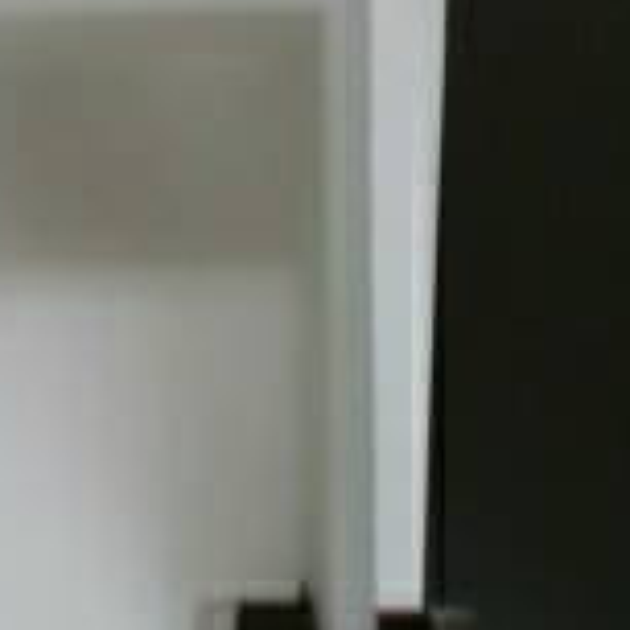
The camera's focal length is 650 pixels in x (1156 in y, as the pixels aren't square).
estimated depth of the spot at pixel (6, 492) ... 0.127 metres.
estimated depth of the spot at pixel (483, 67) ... 0.182 metres.
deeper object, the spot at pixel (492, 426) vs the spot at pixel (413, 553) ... The spot at pixel (492, 426).
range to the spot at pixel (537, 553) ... 0.194 metres.
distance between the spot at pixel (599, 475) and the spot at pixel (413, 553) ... 0.070 metres.
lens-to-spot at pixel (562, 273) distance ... 0.190 metres.
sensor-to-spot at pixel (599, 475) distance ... 0.196 metres.
